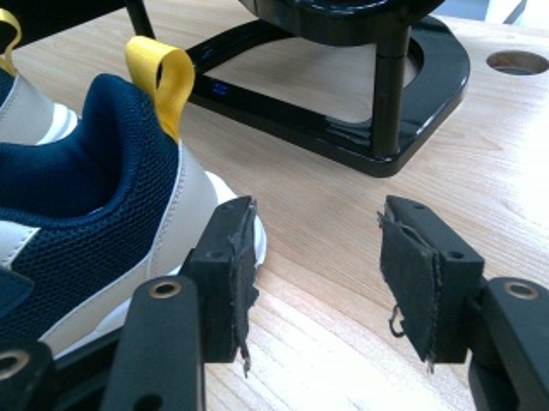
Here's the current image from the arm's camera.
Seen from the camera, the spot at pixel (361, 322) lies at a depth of 170 millimeters.
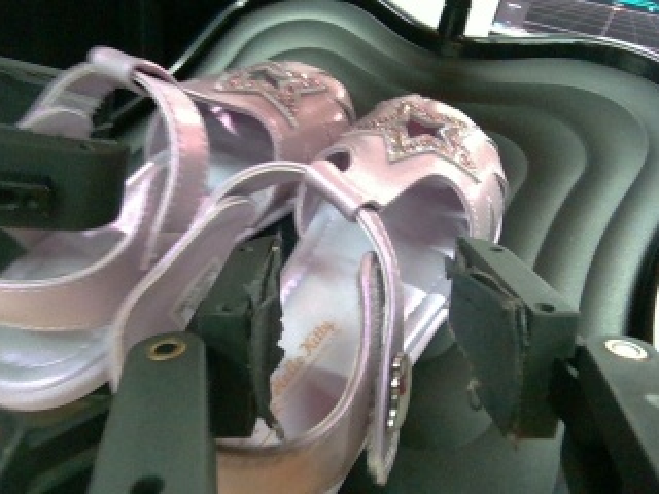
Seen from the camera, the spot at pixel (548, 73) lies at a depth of 233 millimeters.
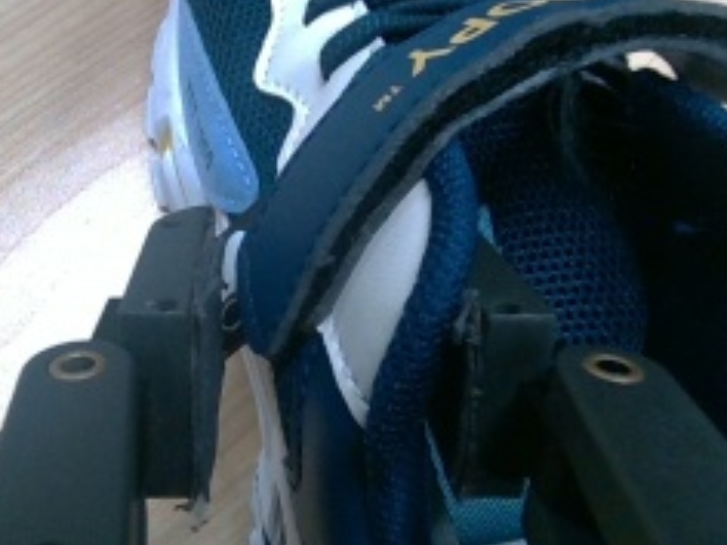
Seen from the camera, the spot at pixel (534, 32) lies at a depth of 70 millimeters.
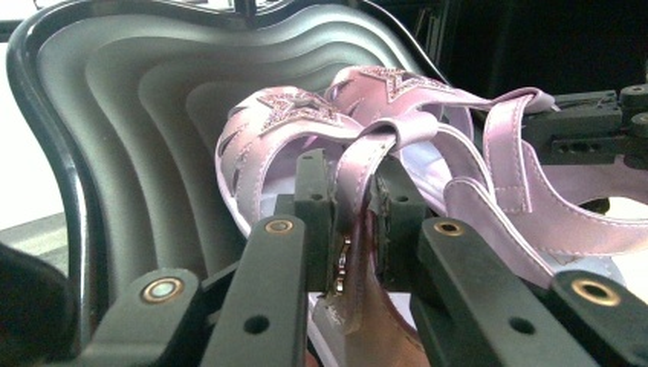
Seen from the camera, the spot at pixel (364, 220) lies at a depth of 89 millimeters.
